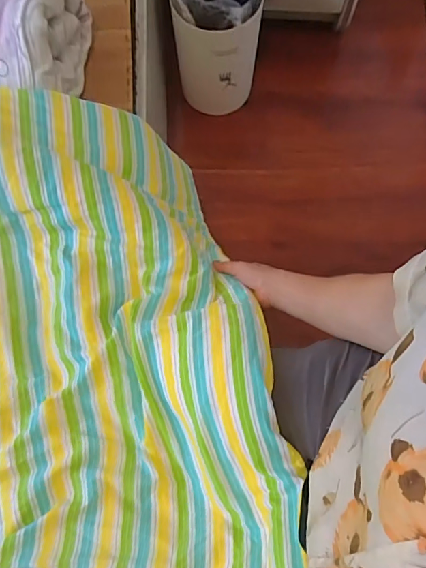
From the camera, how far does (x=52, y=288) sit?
61.4 cm

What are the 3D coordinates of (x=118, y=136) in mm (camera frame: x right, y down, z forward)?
(-146, -214, 699)

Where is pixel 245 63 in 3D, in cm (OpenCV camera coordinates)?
(8.1, -51.4, 114.0)

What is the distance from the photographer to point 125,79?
0.797 metres

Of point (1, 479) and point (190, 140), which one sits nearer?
point (1, 479)

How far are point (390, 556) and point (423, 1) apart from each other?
156.9 cm

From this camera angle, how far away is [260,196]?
1171 mm

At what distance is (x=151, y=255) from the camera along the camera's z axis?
2.035 feet

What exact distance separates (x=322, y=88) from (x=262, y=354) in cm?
103.0

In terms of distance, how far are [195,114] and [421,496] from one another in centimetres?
119.3

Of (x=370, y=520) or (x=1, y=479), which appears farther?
(x=1, y=479)

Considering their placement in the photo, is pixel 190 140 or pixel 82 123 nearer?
pixel 82 123

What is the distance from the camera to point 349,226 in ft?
3.694

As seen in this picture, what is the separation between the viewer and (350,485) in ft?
1.066

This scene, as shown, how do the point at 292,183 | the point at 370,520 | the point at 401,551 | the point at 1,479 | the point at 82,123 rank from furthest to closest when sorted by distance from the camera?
the point at 292,183 → the point at 82,123 → the point at 1,479 → the point at 370,520 → the point at 401,551

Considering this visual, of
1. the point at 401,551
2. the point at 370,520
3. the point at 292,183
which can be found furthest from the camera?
the point at 292,183

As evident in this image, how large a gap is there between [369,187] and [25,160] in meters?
0.901

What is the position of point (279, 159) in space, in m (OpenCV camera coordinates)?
(0.182, -0.314, 1.217)

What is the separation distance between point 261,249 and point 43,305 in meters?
0.611

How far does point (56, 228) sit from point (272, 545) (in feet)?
1.702

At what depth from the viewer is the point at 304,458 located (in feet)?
1.551

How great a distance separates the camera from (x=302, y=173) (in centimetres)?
120.1

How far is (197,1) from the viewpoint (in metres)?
1.014
